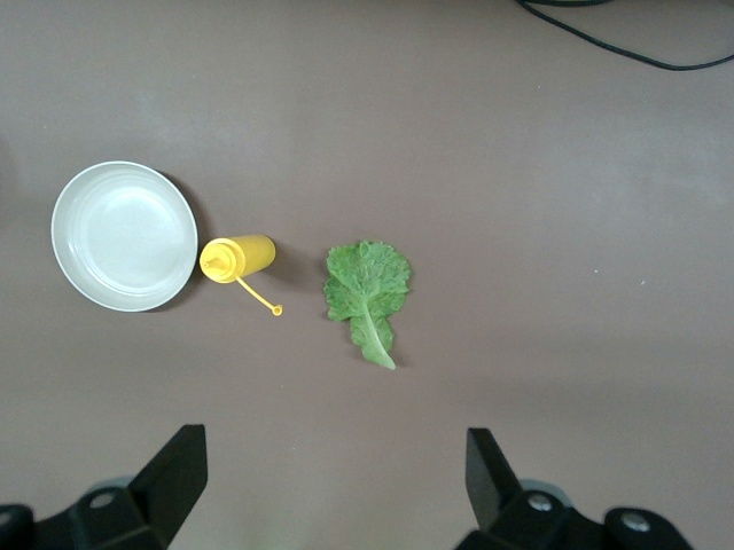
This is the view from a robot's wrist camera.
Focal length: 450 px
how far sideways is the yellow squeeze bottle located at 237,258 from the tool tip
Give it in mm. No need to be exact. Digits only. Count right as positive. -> -128
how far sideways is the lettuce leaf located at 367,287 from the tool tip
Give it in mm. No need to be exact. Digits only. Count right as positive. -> 12
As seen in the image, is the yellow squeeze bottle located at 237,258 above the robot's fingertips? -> yes
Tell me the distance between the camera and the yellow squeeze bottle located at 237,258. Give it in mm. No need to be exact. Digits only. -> 476
